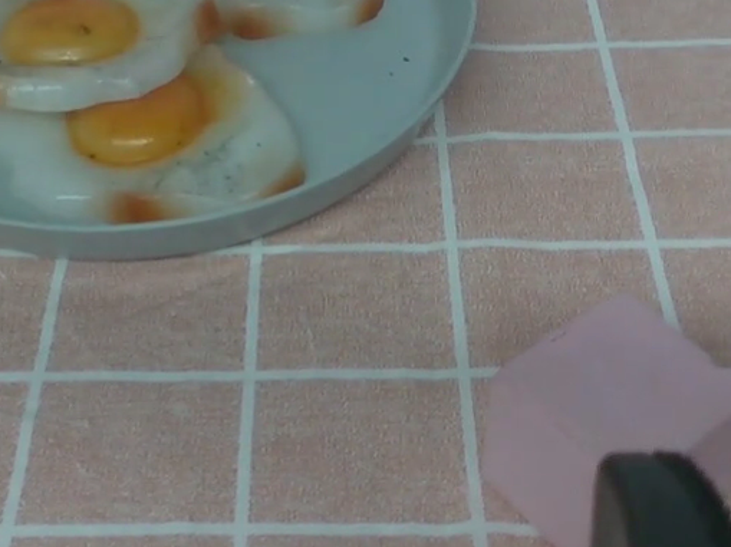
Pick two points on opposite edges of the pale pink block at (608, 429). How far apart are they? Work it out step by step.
True size ≈ 4.8 cm
Edge pixels: (503, 497), (713, 362)
Size in the image = √((713 − 503)² + (497 − 362)²) = 250 px
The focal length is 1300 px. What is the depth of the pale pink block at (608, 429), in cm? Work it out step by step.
Depth = focal length × true size ÷ size in the image = 1300 × 4.8 ÷ 250 = 25.0 cm
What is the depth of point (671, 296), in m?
0.300
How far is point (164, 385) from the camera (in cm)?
28.9
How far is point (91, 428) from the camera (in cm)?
28.2
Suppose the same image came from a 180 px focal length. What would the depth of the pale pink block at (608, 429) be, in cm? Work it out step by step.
Depth = focal length × true size ÷ size in the image = 180 × 4.8 ÷ 250 = 3.5 cm
